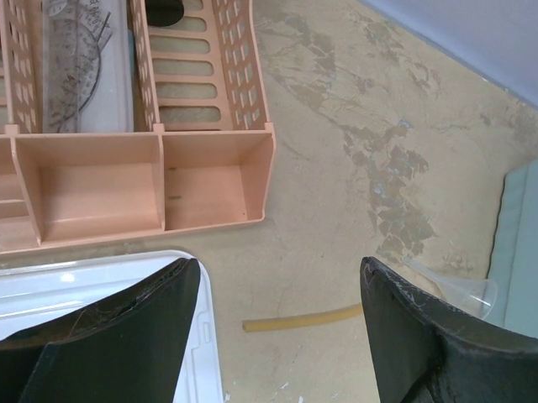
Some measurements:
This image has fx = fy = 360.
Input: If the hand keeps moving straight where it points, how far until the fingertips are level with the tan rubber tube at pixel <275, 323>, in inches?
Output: 2.6 in
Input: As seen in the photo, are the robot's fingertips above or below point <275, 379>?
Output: above
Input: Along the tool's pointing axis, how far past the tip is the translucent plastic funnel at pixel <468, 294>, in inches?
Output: 5.5 in
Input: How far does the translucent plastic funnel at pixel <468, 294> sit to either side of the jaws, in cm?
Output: right: 22.3 cm
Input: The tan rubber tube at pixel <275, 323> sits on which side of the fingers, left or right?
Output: left
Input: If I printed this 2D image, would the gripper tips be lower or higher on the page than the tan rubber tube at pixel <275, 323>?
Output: higher
